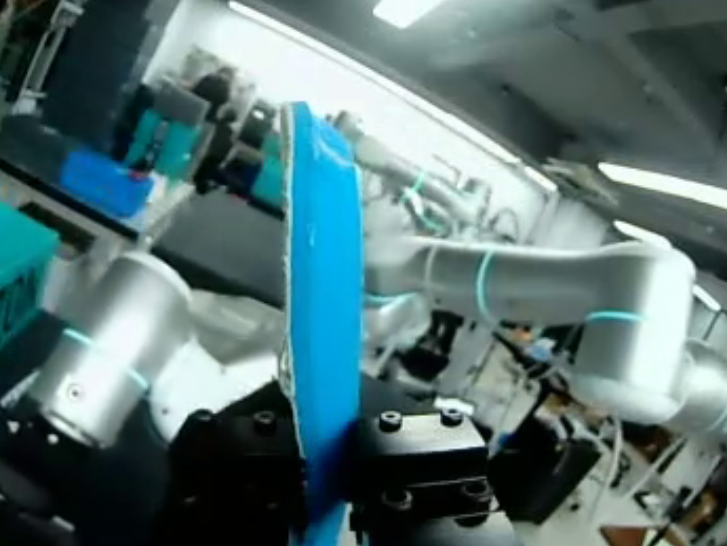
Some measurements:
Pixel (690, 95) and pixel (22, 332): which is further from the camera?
pixel (690, 95)

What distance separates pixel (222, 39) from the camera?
4.11 metres

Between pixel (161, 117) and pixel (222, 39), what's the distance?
3.01 metres

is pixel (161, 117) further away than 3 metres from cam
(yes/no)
no

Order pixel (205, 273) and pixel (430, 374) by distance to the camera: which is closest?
pixel (205, 273)

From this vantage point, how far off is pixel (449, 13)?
3.49 metres

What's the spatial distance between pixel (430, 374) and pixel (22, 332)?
2.33 metres

